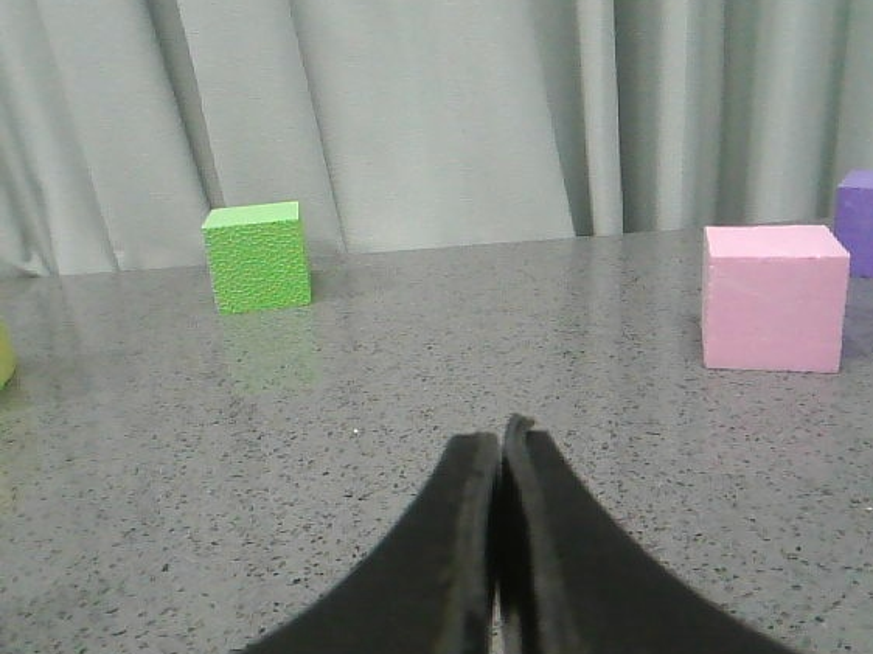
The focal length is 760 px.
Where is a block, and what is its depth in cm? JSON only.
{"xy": [774, 278], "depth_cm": 36.4}
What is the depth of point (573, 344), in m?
0.43
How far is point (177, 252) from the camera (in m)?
0.63
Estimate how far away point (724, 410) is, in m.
0.34
